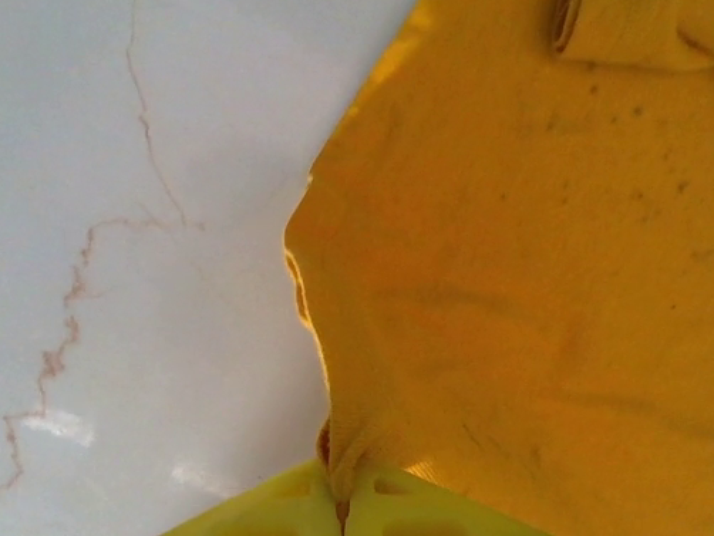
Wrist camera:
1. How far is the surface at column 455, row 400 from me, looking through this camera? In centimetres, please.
About 17.3 cm.
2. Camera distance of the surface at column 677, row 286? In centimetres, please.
About 19.1 cm.
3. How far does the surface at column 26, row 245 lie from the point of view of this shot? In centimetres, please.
About 14.9 cm.
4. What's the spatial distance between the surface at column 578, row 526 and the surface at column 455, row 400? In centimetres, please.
About 6.8 cm.
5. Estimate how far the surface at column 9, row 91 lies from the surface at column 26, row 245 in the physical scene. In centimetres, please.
About 4.0 cm.
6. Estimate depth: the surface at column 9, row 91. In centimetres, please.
About 14.2 cm.
